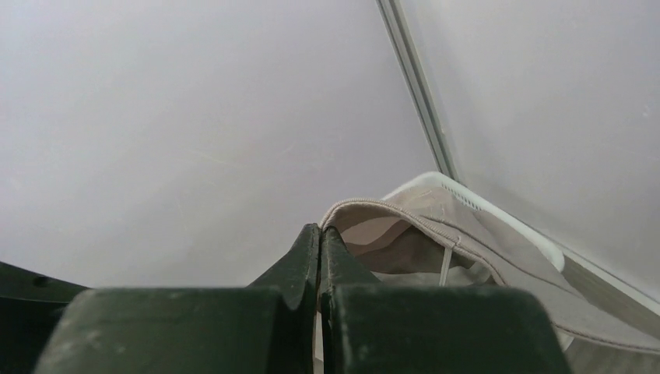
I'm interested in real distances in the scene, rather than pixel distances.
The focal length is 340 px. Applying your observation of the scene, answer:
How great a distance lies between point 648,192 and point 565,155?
0.344ft

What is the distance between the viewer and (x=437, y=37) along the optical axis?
1.918 ft

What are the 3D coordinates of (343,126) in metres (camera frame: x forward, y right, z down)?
(0.725, 0.038, -0.138)

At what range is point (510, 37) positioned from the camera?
44.5cm

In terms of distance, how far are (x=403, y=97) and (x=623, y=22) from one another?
437mm

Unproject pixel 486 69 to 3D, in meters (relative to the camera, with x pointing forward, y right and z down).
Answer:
(0.520, 0.250, -0.189)

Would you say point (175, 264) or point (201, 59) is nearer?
point (201, 59)

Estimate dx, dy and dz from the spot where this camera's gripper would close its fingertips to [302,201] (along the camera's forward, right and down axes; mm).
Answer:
(622, -51, 5)

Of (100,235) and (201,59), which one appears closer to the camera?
(201,59)

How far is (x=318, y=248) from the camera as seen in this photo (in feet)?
0.37

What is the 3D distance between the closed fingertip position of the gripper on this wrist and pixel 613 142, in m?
0.43

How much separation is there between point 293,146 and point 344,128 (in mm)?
116

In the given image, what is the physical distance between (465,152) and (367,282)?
71.2 centimetres

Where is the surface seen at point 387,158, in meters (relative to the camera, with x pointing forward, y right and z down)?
(0.794, 0.146, -0.077)

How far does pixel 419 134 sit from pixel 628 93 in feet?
1.49

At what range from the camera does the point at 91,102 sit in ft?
1.86

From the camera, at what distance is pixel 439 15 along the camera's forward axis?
548 mm

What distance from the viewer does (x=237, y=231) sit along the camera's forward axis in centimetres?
75.4

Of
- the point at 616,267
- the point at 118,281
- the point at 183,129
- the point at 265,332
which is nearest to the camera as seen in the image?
the point at 265,332

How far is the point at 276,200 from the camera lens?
751 mm

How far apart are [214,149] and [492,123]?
1.693ft

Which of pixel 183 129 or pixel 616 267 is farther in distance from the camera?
pixel 183 129

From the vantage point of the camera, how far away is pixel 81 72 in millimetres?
546

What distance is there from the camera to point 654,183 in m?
0.38

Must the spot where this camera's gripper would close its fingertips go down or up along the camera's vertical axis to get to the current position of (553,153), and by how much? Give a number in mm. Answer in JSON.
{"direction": "up", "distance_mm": 74}

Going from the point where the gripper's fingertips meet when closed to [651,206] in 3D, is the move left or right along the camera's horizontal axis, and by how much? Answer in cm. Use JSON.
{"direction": "right", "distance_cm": 39.1}

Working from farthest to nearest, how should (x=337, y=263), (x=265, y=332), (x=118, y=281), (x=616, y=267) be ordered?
(x=118, y=281), (x=616, y=267), (x=337, y=263), (x=265, y=332)
